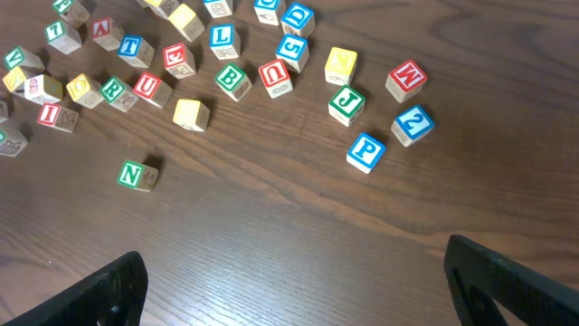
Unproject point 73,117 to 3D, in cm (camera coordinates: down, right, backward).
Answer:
(-6.3, -30.1, -41.2)

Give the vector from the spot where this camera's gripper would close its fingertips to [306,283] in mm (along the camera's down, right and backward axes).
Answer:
(99, 22, -225)

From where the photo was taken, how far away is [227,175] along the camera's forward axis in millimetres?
362

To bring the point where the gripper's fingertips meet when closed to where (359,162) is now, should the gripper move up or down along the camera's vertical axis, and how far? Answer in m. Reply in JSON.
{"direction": "up", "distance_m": 0.034}

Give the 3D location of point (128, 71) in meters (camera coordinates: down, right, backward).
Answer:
(-0.130, -0.228, -0.420)

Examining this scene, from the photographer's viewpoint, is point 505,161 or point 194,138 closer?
point 505,161

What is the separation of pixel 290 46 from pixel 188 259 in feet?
0.921

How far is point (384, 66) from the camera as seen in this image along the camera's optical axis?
35.6cm

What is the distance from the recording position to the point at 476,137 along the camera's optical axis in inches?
12.65

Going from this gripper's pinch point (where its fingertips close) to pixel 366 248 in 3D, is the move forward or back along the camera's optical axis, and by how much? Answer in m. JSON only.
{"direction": "forward", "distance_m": 0.222}

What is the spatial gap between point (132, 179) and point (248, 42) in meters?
0.231

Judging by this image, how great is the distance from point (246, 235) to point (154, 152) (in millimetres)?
167

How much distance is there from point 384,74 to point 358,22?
8.0 centimetres

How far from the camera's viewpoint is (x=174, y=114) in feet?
1.287

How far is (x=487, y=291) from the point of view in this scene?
0.076m

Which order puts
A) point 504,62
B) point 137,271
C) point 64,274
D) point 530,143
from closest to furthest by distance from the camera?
1. point 137,271
2. point 530,143
3. point 504,62
4. point 64,274

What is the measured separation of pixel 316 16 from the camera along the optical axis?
386 millimetres

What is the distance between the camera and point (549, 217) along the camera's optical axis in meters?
0.293

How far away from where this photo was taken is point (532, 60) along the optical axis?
1.076 feet

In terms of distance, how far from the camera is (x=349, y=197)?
1.086 feet

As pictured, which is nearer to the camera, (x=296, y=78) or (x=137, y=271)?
(x=137, y=271)

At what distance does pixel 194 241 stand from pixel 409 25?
373 millimetres

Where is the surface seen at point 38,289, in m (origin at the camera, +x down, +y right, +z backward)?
(0.165, -0.320, -0.375)

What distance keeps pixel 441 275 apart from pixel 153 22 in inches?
19.65

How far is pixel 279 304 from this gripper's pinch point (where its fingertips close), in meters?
0.257

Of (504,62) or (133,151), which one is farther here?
(133,151)

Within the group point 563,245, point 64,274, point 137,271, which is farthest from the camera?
point 64,274
